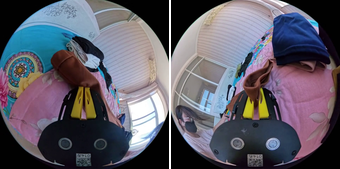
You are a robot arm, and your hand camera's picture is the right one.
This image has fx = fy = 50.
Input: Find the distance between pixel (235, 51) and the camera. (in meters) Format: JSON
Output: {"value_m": 1.325}
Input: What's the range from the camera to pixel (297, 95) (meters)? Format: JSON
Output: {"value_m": 0.110}
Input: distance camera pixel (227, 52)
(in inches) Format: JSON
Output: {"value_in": 51.4}
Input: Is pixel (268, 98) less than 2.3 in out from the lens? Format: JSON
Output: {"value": false}
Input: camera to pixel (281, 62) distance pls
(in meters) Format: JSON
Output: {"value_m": 0.179}
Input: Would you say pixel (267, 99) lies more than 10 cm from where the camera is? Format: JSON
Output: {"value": false}
